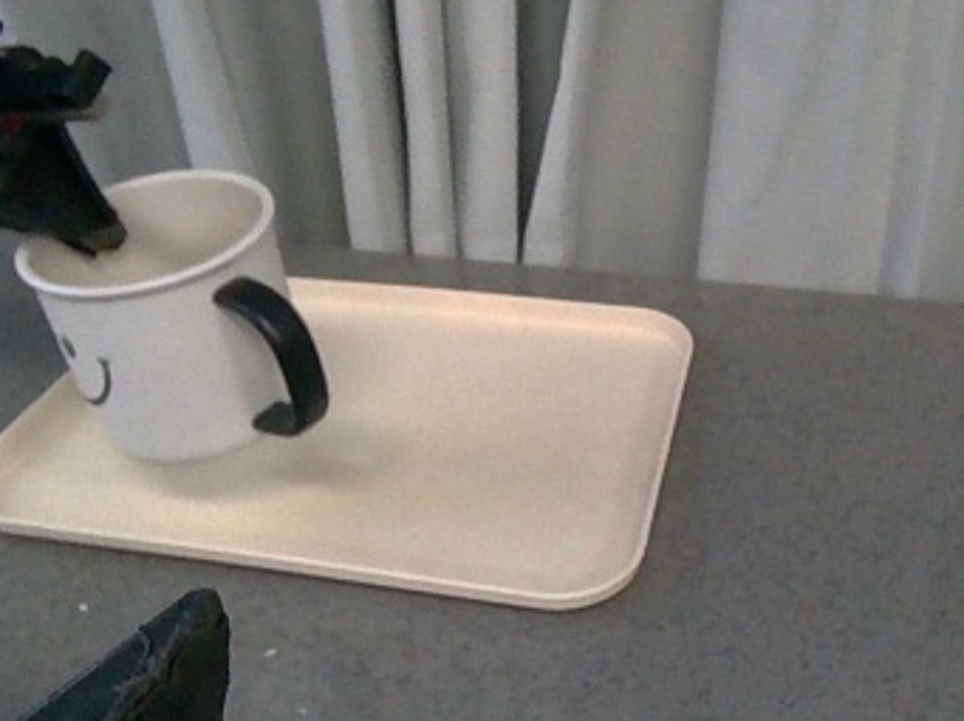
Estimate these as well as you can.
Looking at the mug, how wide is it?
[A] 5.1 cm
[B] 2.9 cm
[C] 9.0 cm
C
